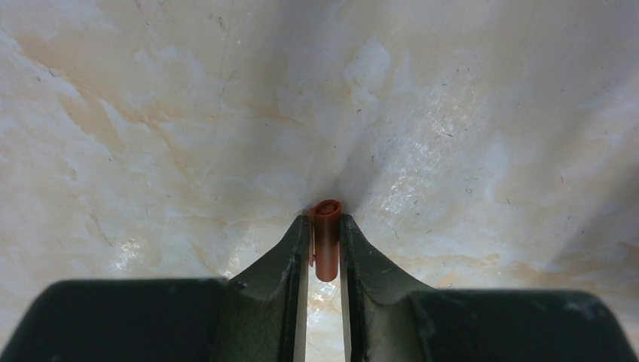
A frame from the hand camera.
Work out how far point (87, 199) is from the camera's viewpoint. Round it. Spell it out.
Fifteen centimetres
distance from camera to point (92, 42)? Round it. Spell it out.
Twelve centimetres
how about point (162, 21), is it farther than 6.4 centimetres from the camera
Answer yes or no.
Yes
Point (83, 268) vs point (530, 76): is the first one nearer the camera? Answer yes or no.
No
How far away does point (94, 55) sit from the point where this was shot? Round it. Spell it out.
Twelve centimetres
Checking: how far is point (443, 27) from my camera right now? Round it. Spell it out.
Eleven centimetres
